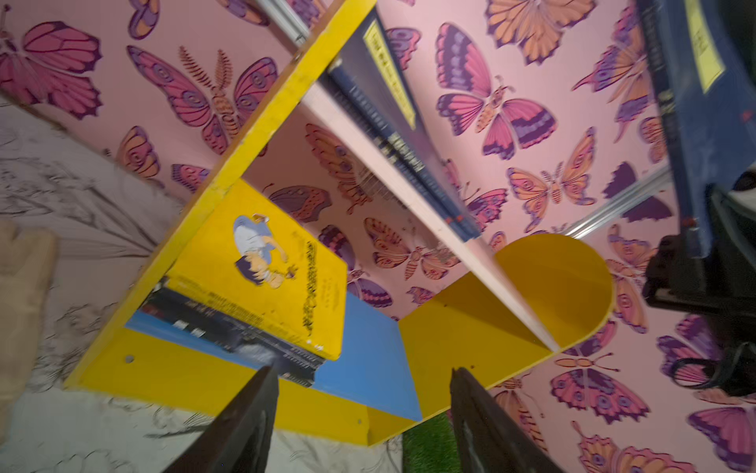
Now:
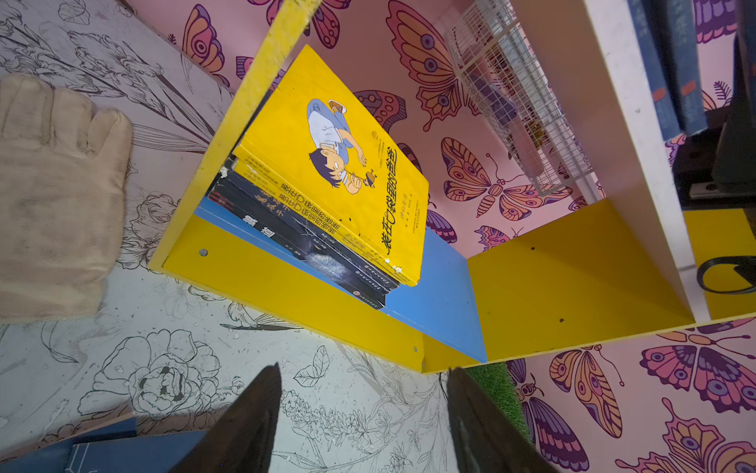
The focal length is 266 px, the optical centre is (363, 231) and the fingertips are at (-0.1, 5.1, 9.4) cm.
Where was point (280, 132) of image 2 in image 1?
[209, 249]
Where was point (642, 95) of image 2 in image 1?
[438, 222]
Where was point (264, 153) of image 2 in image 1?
[194, 270]
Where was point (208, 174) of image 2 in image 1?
[142, 292]
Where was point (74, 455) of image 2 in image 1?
out of view
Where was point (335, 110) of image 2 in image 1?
[259, 221]
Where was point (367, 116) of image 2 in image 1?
[288, 219]
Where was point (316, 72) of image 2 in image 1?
[243, 194]
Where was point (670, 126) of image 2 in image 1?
[463, 235]
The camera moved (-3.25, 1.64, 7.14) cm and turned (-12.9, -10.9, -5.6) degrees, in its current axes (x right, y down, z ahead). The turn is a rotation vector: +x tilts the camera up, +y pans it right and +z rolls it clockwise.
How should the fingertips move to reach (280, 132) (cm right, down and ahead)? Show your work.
Same point in image 1: (209, 249)
Lens distortion: small, but non-square pixels can throw off triangulation
Depth ≈ 20.9 cm
Right of the camera ≈ -6.5 cm
Down from the camera ≈ -7.3 cm
From the fingertips = (right, down, depth) - fingertips = (-6.5, -7.3, 20.9) - (-0.1, 5.1, 9.4) = (-6.4, -12.4, 11.5) cm
Between the fingers? no
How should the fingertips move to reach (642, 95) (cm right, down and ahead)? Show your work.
Same point in image 1: (438, 222)
Lens distortion: small
Corrected for the turn = (438, 222) rotated by (12.9, 10.9, 5.6) degrees = (504, 168)
Parallax in x = 504 - 642 = -138 px
Pixels from centre = 504 - 363 = 141 px
Depth = (focal length * move right - pixels from centre * move ahead) / parallax = (266 * (-3.25) - 141 * 7.14) / (-138) = (-864.5 - 1006.74) / (-138) = -1871.24 / (-138) = 13.6 cm
Right of the camera ≈ 14.4 cm
Down from the camera ≈ -6.5 cm
From the fingertips = (right, down, depth) - fingertips = (14.4, -6.5, 13.6) - (-0.1, 5.1, 9.4) = (14.5, -11.6, 4.2) cm
Between the fingers? no
